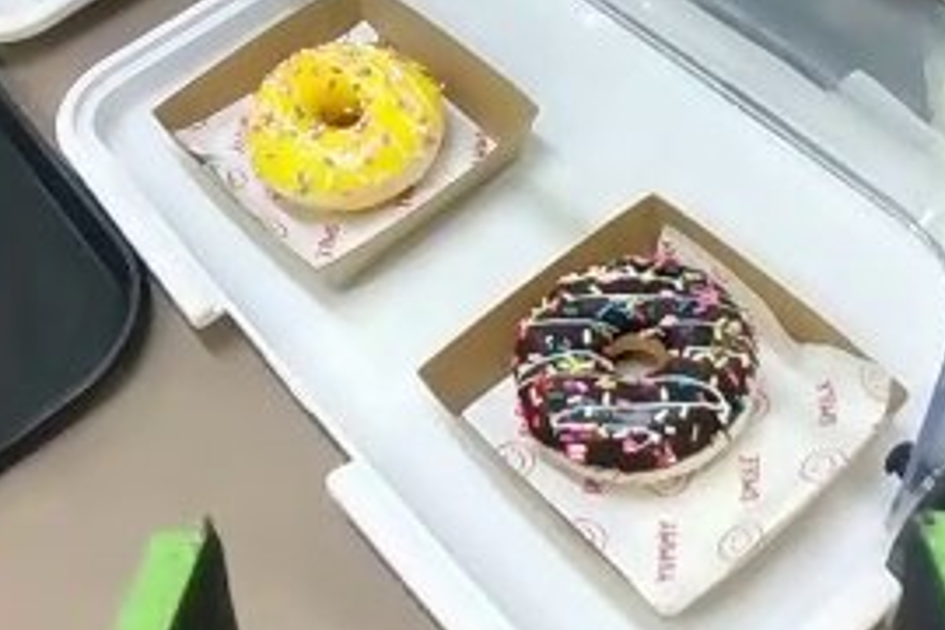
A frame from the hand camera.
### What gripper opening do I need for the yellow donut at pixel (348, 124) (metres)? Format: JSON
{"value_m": 0.091}

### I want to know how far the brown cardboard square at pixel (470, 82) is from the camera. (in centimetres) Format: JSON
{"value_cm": 59.2}

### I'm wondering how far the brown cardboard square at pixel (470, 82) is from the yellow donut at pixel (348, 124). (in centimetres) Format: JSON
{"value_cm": 6.2}

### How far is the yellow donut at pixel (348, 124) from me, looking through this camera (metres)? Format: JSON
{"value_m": 0.600}

